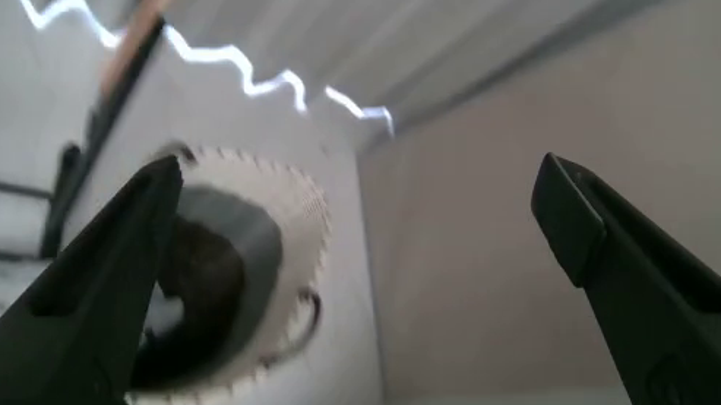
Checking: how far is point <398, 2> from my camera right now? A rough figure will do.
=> 1.22 m.
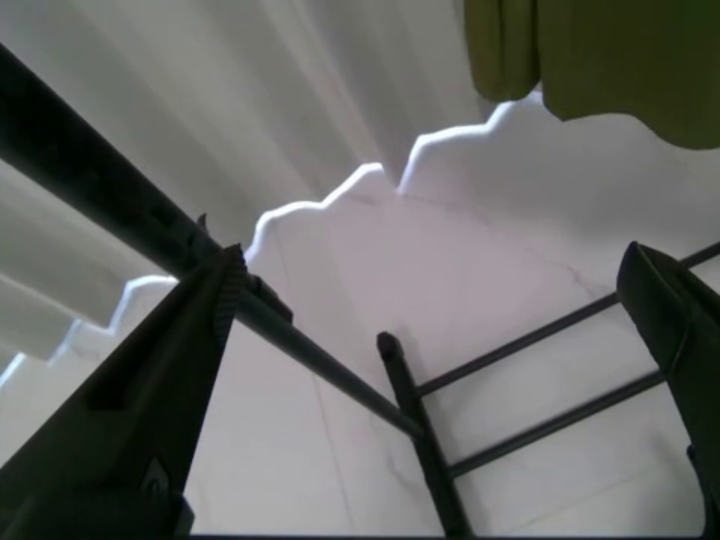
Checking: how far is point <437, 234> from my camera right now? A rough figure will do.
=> 0.99 m.
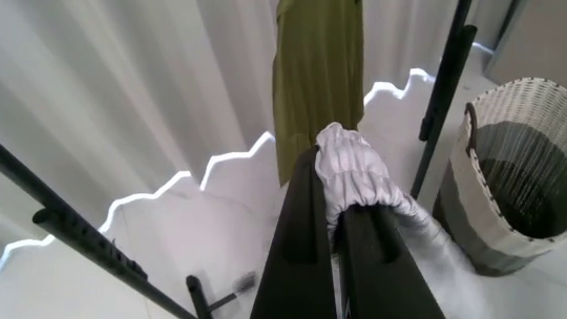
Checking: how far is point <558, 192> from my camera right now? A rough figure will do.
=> 0.89 m.
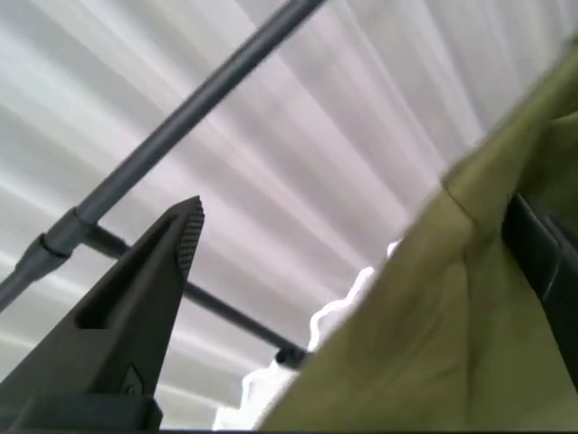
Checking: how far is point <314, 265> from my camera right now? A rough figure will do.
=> 1.42 m.
